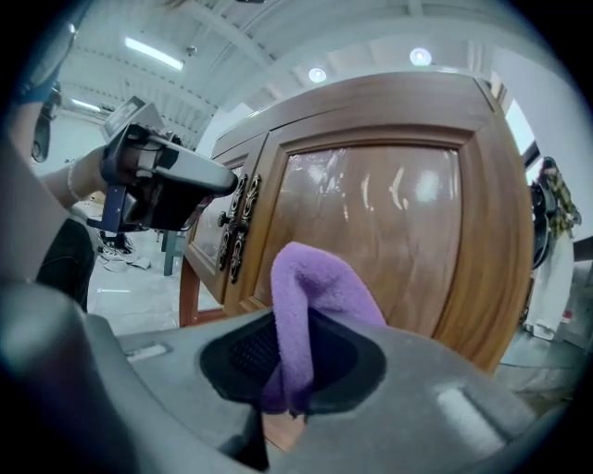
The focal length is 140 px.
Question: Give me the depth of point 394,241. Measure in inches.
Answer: About 3.5 inches

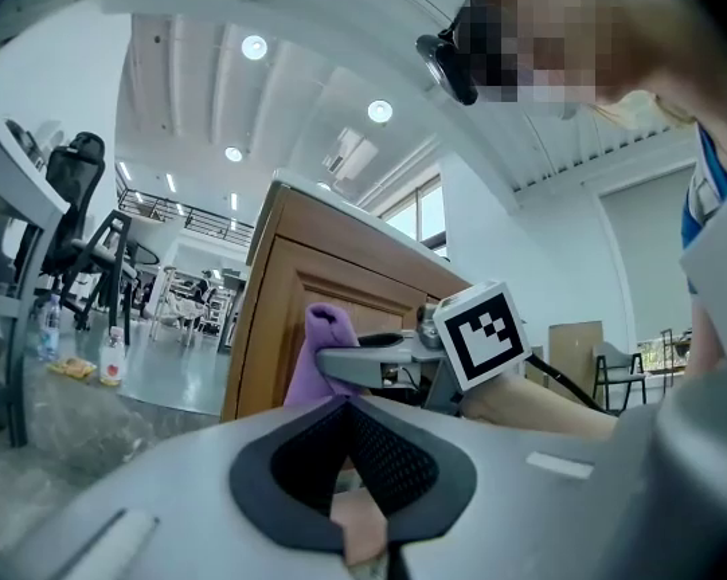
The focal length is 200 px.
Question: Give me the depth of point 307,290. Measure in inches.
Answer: About 9.7 inches

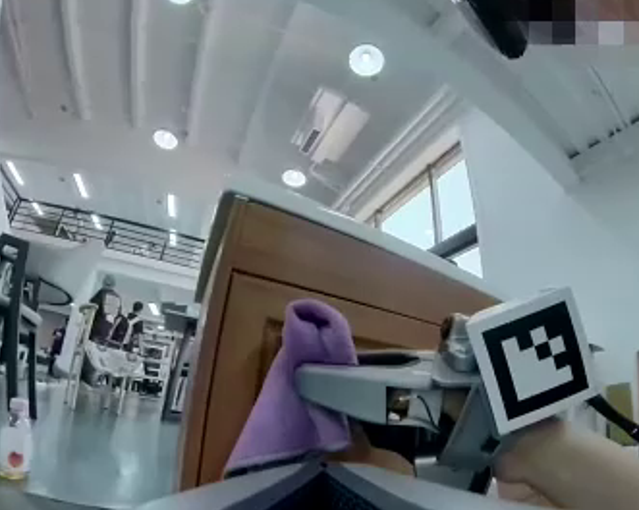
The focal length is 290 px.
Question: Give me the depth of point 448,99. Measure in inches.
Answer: About 175.8 inches

